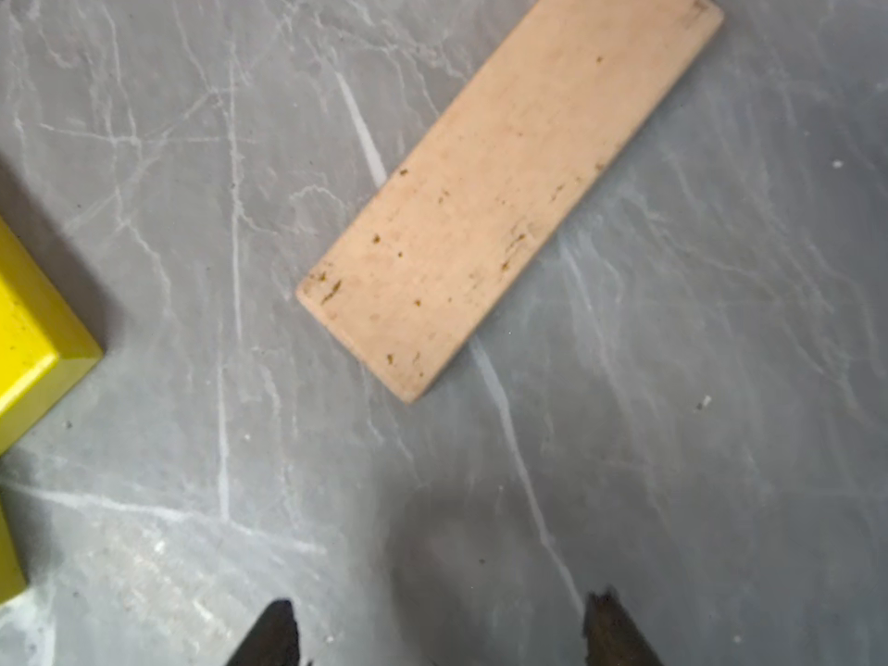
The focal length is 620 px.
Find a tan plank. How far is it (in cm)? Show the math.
Position in the image: (559, 97)
Edge pixels: (447, 109), (568, 210)
Size in the image = √((568 − 447)² + (210 − 109)²) = 158 px
Actual size ≈ 2.9 cm
Depth = focal length × actual size ÷ size in the image = 620 × 2.9 ÷ 158 = 11.4 cm
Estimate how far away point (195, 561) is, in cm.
12.4
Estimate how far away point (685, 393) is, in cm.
12.4
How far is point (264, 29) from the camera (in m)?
0.137
